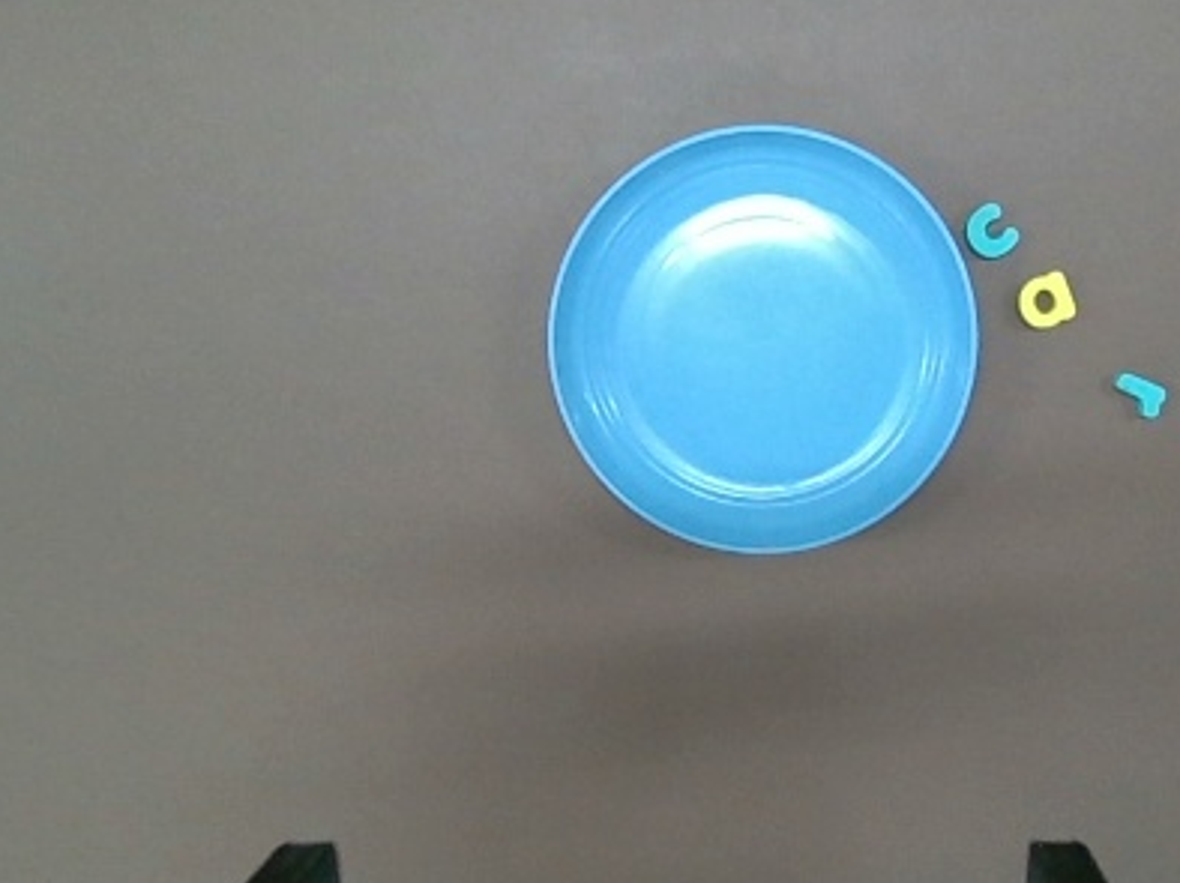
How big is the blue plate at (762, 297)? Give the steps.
Physical size ≈ 19.7 cm
Opposite edges: (762, 127), (762, 552)
Size in pixels = 552 - 127 = 425 px
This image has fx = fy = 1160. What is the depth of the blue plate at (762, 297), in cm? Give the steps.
Depth = focal length × physical size / size in pixels = 1160 × 19.7 / 425 = 53.8 cm
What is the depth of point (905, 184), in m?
0.523
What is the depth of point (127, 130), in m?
0.540
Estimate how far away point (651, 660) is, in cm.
58.2
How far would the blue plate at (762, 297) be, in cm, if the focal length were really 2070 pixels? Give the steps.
Depth = focal length × physical size / size in pixels = 2070 × 19.7 / 425 = 96.0 cm
